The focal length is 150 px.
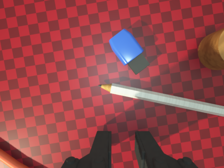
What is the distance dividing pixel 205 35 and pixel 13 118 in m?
0.172

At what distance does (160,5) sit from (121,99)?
82 millimetres

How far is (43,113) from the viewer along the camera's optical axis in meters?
0.128

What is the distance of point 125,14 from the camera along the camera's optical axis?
0.125m

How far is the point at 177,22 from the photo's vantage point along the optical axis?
124mm

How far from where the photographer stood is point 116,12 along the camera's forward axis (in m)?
0.125

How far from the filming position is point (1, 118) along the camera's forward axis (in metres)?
0.128

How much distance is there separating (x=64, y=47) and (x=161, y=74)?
3.25 inches

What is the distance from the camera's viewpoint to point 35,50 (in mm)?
126

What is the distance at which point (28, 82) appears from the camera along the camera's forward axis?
0.127 m

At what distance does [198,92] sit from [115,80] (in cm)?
6.9

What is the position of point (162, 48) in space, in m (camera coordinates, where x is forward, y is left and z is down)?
(0.125, -0.041, -0.029)

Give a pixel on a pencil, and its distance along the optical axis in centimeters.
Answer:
(164, 99), 11.9 centimeters

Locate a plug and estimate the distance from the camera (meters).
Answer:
(129, 51), 0.114 meters

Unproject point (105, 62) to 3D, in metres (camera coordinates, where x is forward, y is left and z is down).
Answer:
(0.126, 0.006, -0.018)

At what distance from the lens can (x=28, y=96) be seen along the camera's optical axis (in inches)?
5.01
